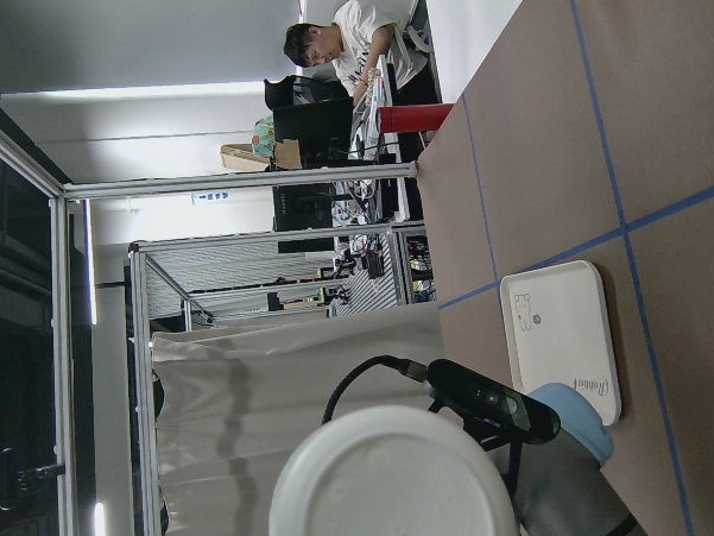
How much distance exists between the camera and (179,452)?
1.833 meters

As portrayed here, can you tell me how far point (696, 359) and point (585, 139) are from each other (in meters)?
0.312

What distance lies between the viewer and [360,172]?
4.809 ft

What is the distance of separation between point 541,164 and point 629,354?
1.046 feet

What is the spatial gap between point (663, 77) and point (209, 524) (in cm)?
179.6

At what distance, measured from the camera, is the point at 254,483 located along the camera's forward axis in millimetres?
1852

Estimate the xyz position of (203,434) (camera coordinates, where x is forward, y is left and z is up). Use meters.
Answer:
(1.868, 0.518, -0.562)

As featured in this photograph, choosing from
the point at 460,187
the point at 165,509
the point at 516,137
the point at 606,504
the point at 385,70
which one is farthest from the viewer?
the point at 385,70

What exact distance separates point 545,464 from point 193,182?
1.201 metres

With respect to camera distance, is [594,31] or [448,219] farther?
[448,219]

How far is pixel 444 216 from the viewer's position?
51.72 inches

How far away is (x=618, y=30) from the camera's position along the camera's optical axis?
633 mm

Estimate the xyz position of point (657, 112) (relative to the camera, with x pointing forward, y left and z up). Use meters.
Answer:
(0.586, -0.323, 0.168)

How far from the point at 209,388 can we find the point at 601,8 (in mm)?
1651

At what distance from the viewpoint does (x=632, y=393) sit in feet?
2.224

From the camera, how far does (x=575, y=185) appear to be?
2.482 ft

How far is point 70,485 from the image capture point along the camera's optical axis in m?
1.247

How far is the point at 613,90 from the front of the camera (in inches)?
25.78

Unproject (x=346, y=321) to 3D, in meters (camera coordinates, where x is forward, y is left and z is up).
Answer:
(1.971, 0.038, -0.192)

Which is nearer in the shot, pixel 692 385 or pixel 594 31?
pixel 692 385

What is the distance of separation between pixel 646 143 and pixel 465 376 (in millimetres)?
370

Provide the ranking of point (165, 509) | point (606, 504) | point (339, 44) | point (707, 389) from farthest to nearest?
point (339, 44) → point (165, 509) → point (707, 389) → point (606, 504)
